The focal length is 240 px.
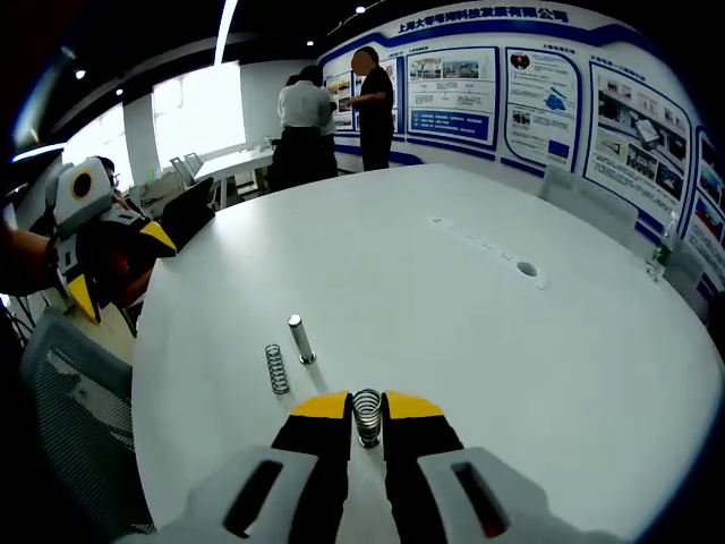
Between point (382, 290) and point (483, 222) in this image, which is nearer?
point (382, 290)

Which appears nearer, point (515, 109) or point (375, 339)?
point (375, 339)

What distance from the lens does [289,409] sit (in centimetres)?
17.9

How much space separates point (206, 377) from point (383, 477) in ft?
0.65

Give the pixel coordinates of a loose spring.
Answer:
[275,368]

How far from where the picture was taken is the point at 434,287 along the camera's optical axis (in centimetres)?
30.7

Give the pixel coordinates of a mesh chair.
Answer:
[68, 431]

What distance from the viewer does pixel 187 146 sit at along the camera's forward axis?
281.6cm

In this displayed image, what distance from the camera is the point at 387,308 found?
0.913ft

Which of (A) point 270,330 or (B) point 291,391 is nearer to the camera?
(B) point 291,391

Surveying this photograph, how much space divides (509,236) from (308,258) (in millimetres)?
397

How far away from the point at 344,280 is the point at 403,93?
294.6cm

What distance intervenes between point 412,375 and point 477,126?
94.01 inches

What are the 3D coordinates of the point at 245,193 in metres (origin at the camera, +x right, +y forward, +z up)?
(-2.077, 3.498, 1.479)

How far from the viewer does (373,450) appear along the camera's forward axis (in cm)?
15.2

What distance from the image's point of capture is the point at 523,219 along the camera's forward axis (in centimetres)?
51.4

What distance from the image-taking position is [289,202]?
600 millimetres

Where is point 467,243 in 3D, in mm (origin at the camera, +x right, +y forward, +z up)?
(181, 404, 67)

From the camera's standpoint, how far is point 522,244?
40.8cm
